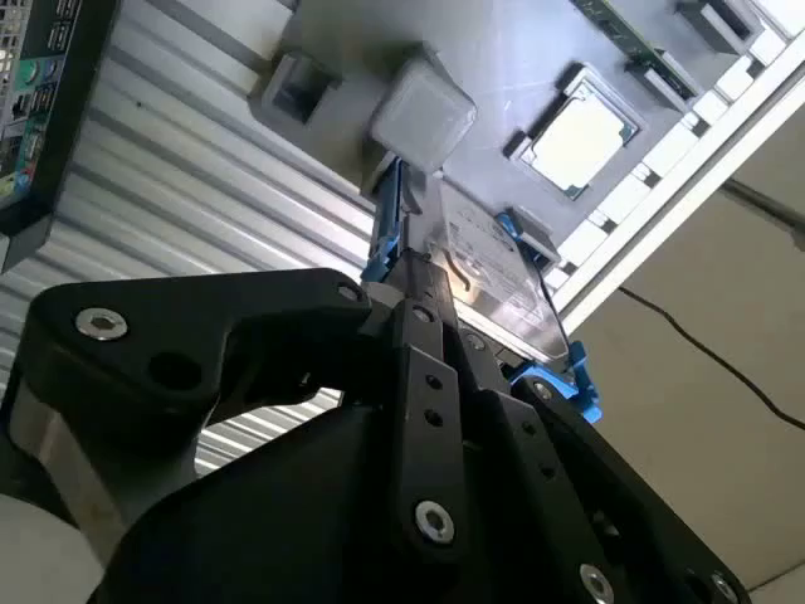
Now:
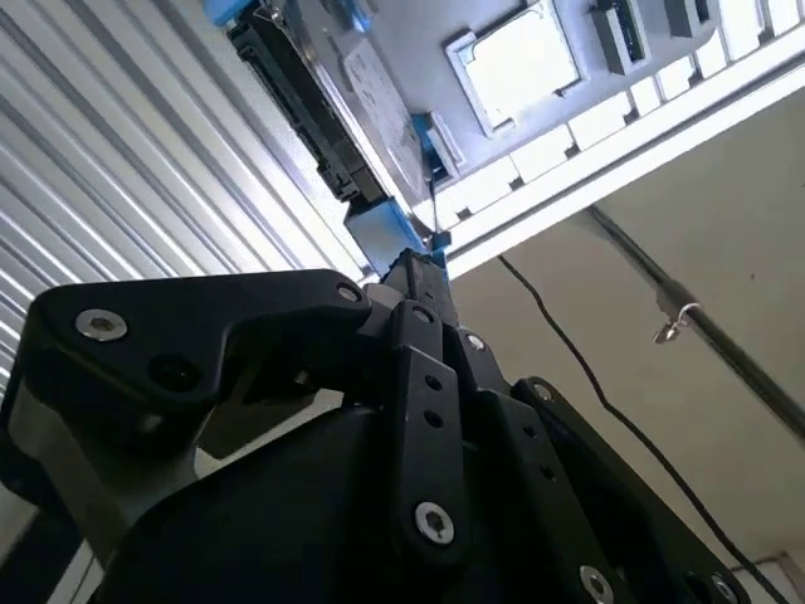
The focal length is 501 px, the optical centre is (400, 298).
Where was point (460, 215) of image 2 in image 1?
[567, 271]
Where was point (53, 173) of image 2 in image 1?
hidden
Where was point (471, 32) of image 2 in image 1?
[525, 136]
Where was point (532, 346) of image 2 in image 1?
[667, 294]
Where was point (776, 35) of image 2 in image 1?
out of view
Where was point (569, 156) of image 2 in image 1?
[652, 186]
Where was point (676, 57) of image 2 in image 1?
[727, 68]
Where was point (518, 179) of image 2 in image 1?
[609, 221]
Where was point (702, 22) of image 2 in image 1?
[744, 38]
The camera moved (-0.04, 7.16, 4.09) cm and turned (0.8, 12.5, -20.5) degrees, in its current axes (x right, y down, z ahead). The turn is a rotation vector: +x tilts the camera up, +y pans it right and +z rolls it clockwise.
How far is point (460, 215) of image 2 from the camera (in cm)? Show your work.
Same point in image 1: (567, 271)
Lens distortion: small
With the camera's turn undone = (567, 271) rotated by (-0.8, -12.5, 20.5) degrees = (452, 318)
Parallax in y = 318 - 215 = 103 px
Pixels from centre = 318 - 298 = 20 px
Depth = (focal length * move down - pixels from centre * move ahead) / parallax = (501 * 7.16 - 20 * 4.09) / 103 = (3587.16 - 81.8) / 103 = 3505.36 / 103 = 34.0 cm
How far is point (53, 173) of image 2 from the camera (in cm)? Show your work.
Same point in image 1: hidden, so can't triangulate
Estimated depth ~ 31.7 cm
